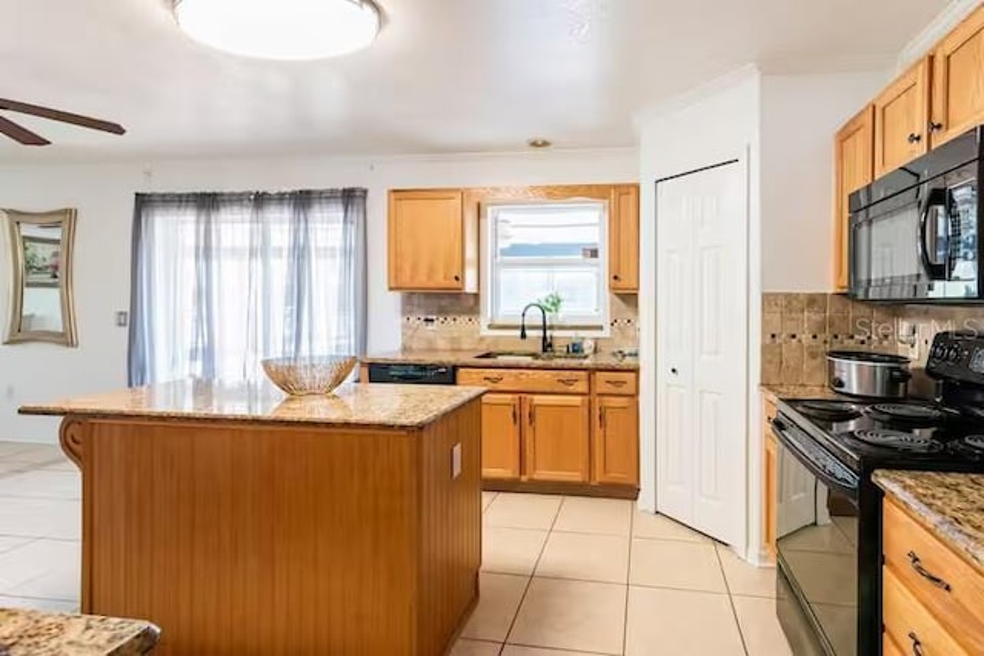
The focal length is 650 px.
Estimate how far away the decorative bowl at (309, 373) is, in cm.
247.9
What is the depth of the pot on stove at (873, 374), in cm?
260.7
